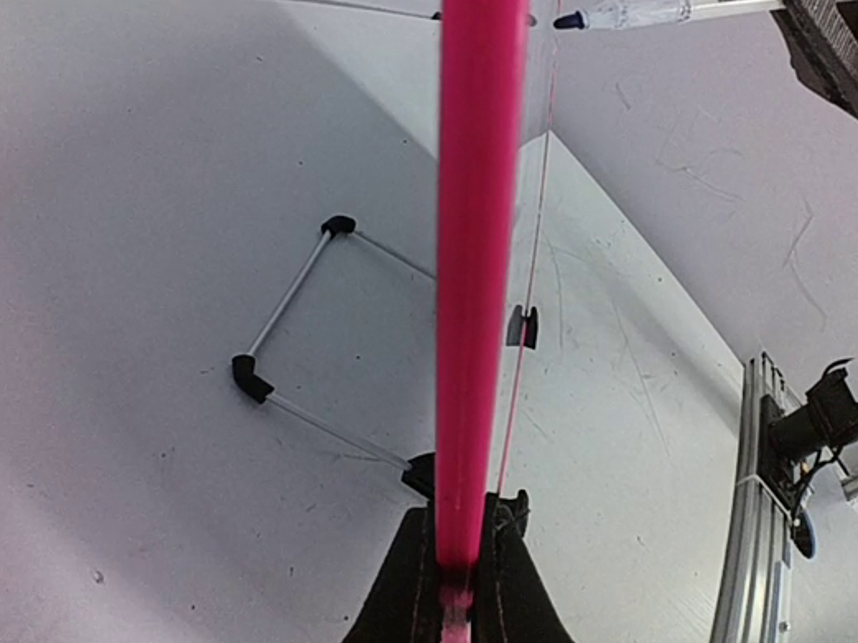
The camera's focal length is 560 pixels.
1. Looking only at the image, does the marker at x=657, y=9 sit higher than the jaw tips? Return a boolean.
True
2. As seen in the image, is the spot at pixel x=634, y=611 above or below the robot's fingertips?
Below
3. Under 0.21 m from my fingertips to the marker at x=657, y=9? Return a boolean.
True
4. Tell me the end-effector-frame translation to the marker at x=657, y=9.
0.048 m right, 0.085 m up, 0.076 m forward
